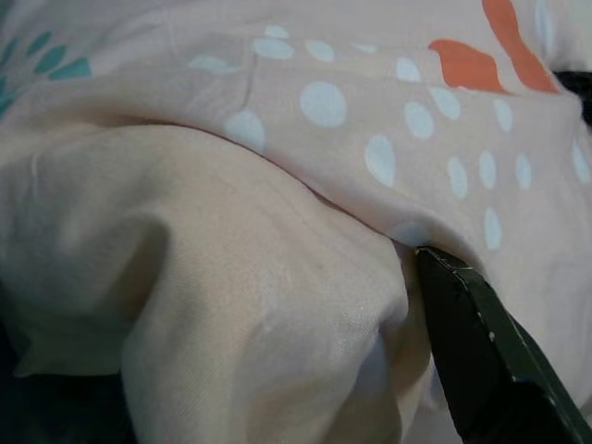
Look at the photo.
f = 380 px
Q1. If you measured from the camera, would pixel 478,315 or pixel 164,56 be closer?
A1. pixel 478,315

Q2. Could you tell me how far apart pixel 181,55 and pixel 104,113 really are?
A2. 1.1 inches

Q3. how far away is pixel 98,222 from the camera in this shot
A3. 2.8 inches

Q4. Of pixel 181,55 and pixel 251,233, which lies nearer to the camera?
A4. pixel 251,233

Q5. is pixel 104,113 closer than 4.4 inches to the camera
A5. yes

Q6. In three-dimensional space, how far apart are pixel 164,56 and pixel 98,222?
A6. 2.1 inches

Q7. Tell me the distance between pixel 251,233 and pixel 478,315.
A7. 1.9 inches

